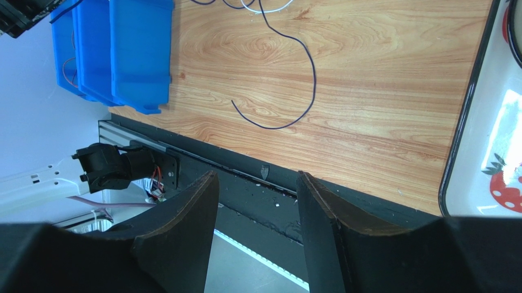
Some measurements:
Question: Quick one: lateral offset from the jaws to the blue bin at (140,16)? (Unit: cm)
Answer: Left by 20 cm.

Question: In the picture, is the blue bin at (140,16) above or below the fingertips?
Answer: Above.

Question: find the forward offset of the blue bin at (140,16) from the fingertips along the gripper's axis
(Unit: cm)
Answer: 37 cm.

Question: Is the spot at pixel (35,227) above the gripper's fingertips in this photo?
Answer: No.

